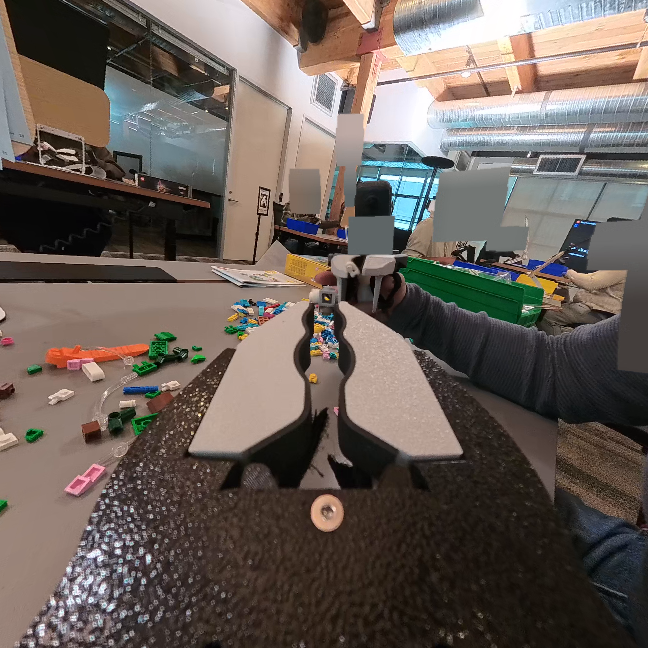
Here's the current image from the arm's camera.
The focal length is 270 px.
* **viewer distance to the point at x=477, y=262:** 307 cm
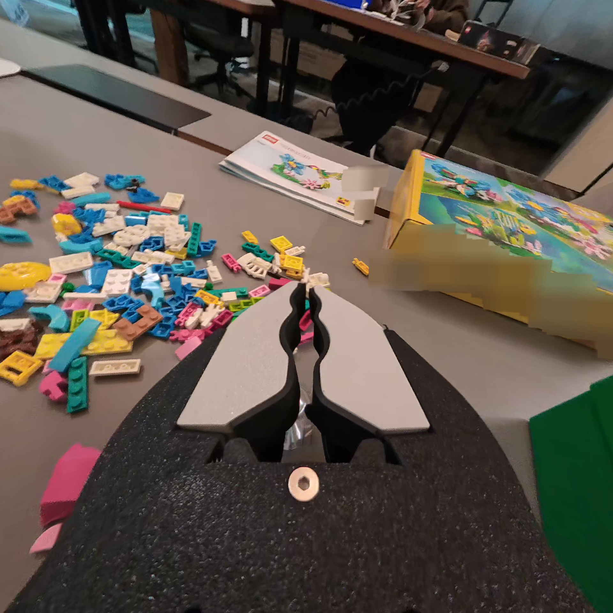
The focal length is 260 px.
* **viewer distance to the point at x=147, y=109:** 39 cm
